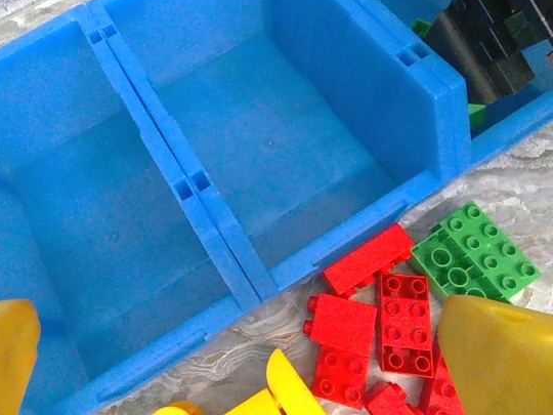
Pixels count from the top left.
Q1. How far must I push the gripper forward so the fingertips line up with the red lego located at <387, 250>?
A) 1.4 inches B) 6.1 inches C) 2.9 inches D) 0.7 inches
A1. B

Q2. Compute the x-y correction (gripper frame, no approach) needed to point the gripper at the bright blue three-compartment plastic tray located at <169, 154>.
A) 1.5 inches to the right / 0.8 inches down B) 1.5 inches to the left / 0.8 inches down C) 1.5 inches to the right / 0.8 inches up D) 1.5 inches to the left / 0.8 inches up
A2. B

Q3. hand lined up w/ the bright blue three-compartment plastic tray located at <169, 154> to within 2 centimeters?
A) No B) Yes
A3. A

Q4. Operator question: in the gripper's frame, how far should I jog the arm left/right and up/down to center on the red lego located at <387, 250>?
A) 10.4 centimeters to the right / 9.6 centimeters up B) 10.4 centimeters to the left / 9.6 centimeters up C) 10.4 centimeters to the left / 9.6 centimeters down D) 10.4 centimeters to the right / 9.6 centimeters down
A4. D

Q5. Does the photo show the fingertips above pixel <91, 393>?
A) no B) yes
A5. B

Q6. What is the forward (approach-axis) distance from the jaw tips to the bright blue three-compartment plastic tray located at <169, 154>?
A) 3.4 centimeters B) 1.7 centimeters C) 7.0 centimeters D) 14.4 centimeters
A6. D

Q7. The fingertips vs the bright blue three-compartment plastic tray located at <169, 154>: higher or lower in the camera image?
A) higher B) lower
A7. B

